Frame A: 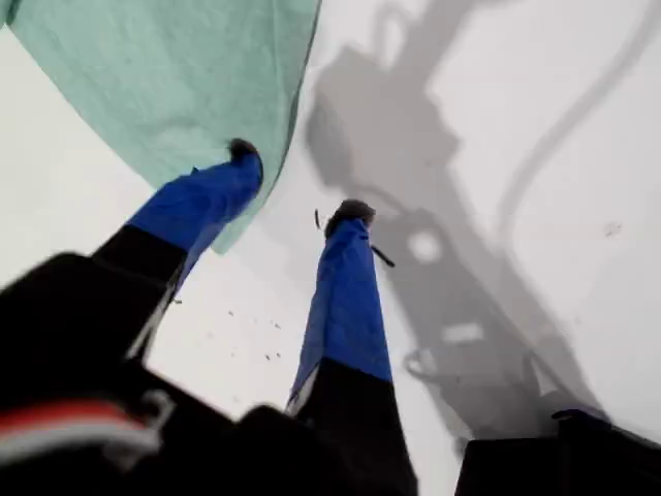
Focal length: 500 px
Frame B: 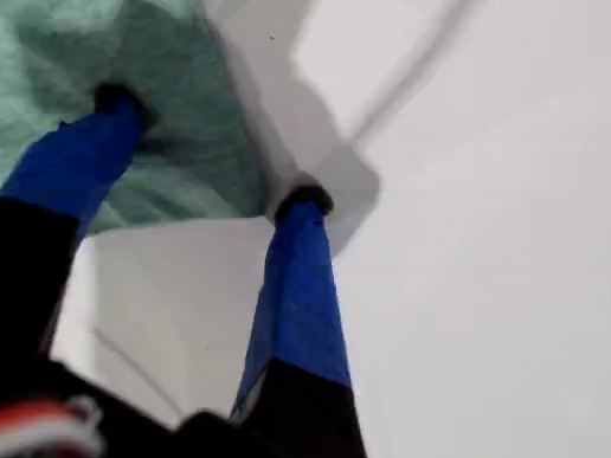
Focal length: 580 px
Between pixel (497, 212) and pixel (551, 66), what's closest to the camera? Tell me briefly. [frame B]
The nearer one is pixel (551, 66).

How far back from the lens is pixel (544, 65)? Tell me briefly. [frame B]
That's 0.130 m.

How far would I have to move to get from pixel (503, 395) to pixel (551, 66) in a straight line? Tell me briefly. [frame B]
My estimate is 0.108 m.

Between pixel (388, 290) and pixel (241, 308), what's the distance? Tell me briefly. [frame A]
Around 0.103 m.

